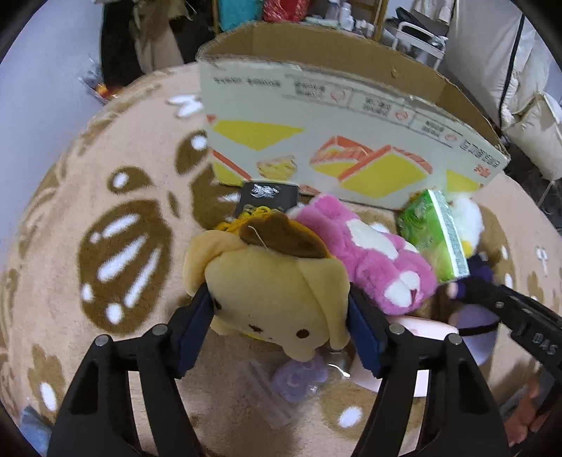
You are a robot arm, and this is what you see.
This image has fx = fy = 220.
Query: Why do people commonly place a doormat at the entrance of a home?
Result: It allows people to wipe dirt and moisture from their shoes before entering.
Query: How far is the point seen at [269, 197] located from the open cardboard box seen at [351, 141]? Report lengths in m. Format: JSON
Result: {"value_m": 0.072}
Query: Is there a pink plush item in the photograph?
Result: Yes, there is.
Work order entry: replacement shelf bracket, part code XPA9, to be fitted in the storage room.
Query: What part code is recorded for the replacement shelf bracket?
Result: XPA9
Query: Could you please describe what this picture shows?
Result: A black gripper is positioned over a tan plush toy lying among other small items, in front of an open cardboard box on a brown and cream patterned fabric.
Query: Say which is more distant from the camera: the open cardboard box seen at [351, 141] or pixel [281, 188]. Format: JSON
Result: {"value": "pixel [281, 188]"}
